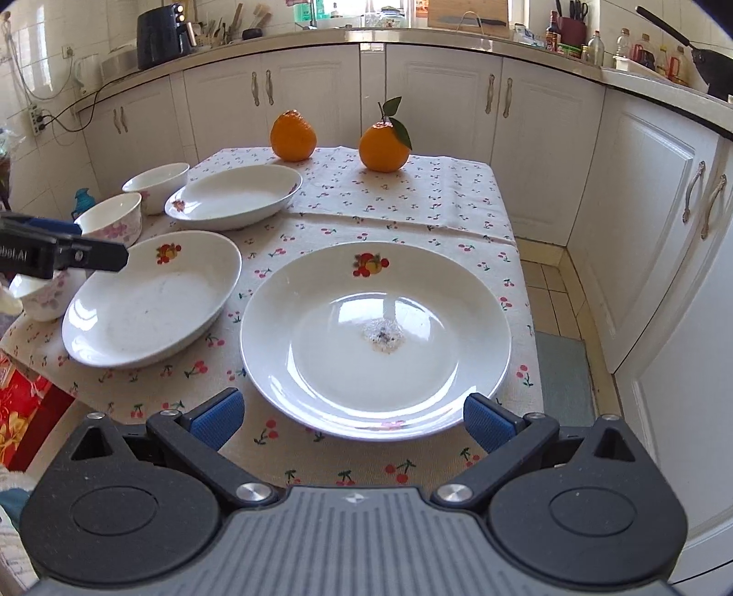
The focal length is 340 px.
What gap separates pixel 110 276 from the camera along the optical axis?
0.284 meters

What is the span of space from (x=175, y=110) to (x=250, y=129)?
0.400m

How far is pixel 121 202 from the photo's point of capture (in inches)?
14.69

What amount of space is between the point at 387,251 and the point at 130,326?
23.8 cm

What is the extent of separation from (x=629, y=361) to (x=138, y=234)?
102.8 cm

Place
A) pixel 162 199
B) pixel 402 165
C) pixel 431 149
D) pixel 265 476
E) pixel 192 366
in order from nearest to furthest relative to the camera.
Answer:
pixel 265 476, pixel 192 366, pixel 162 199, pixel 402 165, pixel 431 149

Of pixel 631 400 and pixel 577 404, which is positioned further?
pixel 577 404

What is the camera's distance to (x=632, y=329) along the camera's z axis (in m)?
0.644

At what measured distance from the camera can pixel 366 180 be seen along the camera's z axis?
1.585 feet

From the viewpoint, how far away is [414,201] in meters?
0.429

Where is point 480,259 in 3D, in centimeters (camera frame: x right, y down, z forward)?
(12.9, -5.6, 32.9)

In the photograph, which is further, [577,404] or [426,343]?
[577,404]

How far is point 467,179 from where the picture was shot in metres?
0.495

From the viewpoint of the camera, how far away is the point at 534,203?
108.8 cm

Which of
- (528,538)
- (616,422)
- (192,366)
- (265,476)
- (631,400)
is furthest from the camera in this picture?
(631,400)

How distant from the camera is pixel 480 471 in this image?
0.208 feet

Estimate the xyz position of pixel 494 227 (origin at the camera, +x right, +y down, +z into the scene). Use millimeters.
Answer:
(171, -107, 385)

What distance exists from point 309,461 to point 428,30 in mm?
1132

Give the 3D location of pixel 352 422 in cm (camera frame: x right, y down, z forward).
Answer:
(-0.1, 6.2, 19.0)

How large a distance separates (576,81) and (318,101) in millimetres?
897

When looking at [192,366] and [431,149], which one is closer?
[192,366]

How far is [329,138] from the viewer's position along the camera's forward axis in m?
1.132

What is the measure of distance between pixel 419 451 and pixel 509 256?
0.789 feet
